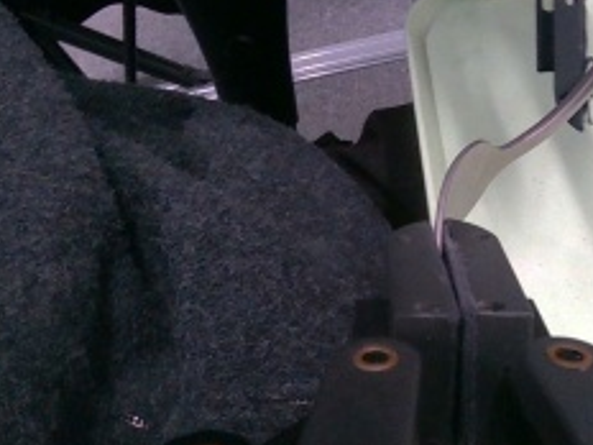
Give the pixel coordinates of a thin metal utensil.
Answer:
(561, 106)

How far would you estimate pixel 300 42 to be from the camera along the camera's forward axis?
4.817 ft

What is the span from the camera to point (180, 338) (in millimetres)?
203

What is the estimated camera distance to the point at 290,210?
0.837 feet

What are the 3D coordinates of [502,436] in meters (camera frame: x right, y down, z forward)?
(0.030, 0.031, 0.077)

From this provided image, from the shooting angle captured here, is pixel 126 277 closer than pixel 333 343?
No

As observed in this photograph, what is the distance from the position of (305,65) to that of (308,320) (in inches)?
50.67

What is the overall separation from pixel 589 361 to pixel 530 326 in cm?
1.1

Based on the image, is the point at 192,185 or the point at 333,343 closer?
the point at 333,343

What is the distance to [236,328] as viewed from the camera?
0.195 m

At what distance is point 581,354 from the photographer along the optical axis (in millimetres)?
69

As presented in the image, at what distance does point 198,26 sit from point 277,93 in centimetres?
8.1

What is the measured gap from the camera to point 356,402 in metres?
0.064

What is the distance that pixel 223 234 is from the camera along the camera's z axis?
0.703 feet

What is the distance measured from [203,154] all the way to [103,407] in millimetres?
137

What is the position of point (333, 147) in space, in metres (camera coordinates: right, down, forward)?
(0.026, -0.050, 0.373)

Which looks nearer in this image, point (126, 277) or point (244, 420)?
point (244, 420)

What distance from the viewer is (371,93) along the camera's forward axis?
1.289 m
